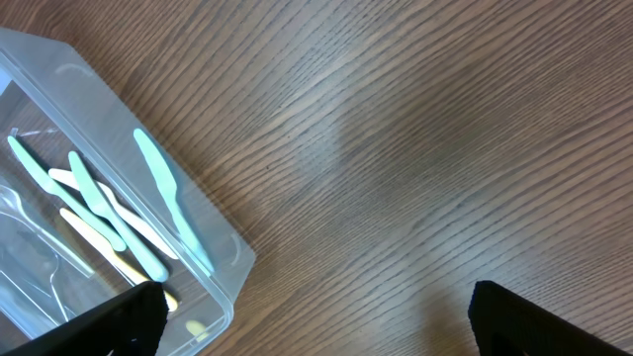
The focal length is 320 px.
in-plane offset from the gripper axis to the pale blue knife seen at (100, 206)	23.9 centimeters to the left and 10.5 centimeters down.
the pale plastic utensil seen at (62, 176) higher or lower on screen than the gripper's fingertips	Higher.
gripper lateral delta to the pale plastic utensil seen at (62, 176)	28.3 centimeters to the left.
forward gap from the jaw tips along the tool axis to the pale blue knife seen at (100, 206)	23.6 centimeters.
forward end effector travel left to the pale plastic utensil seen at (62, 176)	25.0 centimeters.
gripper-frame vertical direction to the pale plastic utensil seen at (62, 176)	Down.
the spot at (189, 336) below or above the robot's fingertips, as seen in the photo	Below.
